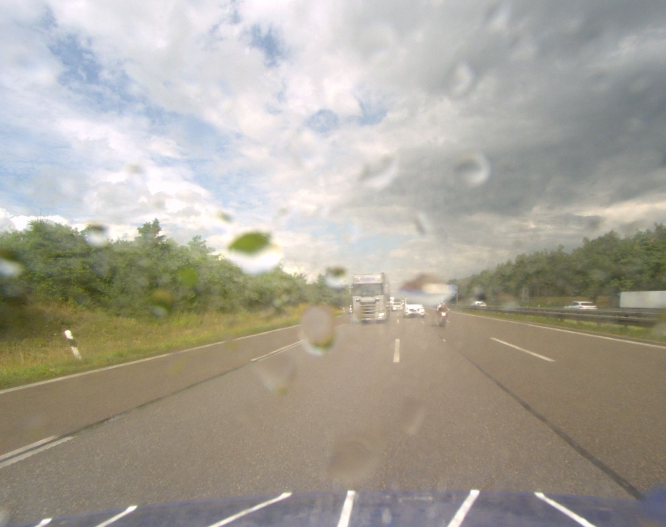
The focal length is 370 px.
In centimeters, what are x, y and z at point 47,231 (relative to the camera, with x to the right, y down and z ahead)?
(-1445, -150, 1971)

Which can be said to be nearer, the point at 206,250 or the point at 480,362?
the point at 480,362

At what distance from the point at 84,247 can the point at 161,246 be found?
752 cm

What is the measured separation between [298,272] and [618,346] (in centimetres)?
5606

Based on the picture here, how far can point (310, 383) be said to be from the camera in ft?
24.6

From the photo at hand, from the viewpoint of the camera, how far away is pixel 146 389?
7446mm

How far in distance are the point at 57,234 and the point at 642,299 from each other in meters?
80.7

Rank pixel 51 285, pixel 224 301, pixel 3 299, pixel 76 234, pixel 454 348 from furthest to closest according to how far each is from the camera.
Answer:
pixel 224 301 → pixel 76 234 → pixel 51 285 → pixel 3 299 → pixel 454 348

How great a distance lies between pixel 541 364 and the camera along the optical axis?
8.57 meters

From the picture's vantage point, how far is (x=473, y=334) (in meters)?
17.1

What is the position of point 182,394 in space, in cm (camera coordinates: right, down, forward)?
(-287, 252, 690)

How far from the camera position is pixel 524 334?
16.0m

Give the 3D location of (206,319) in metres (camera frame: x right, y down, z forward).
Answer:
(-9.61, 4.36, 28.24)

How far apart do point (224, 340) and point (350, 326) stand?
10168 mm

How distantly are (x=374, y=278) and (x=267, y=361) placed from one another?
17959 mm

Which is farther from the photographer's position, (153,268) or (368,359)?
(153,268)

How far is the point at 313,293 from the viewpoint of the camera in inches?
2729

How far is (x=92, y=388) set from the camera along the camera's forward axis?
25.9ft

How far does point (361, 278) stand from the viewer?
2801 centimetres

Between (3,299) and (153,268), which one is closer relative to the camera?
(3,299)

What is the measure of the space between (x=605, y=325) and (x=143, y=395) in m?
17.4

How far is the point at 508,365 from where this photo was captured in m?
8.65

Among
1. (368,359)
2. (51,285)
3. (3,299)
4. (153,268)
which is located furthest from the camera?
(153,268)
